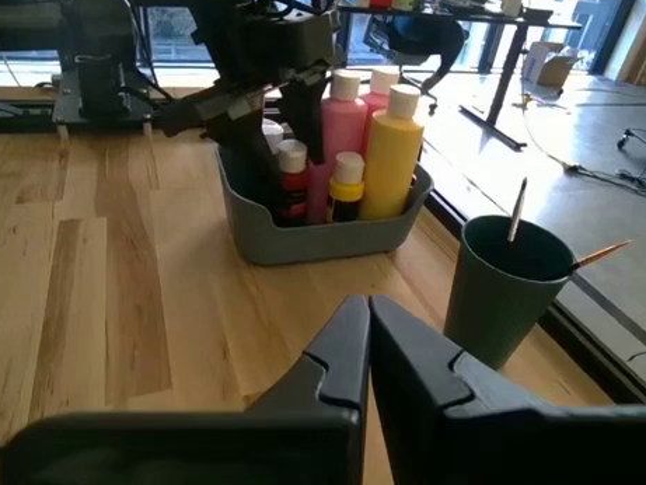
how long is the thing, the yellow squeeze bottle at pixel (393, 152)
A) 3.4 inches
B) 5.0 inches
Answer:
B)
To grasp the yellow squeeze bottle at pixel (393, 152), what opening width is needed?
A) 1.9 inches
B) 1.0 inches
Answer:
A)
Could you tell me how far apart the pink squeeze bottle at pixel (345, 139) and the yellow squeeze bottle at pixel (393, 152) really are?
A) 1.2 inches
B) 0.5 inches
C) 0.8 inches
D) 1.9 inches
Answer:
D)
